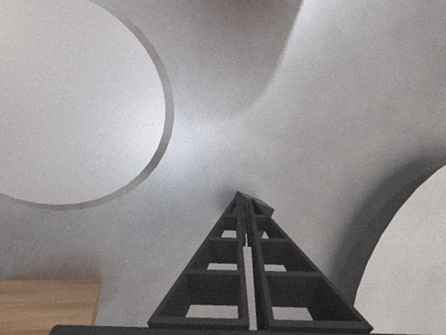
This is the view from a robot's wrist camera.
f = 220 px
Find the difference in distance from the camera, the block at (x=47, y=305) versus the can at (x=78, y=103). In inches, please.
1.0 inches
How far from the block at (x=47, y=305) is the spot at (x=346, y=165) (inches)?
8.0 inches
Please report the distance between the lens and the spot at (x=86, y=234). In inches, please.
4.9 inches
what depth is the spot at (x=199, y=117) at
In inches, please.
5.2 inches
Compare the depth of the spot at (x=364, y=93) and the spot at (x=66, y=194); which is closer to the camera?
the spot at (x=66, y=194)
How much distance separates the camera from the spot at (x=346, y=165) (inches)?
6.7 inches
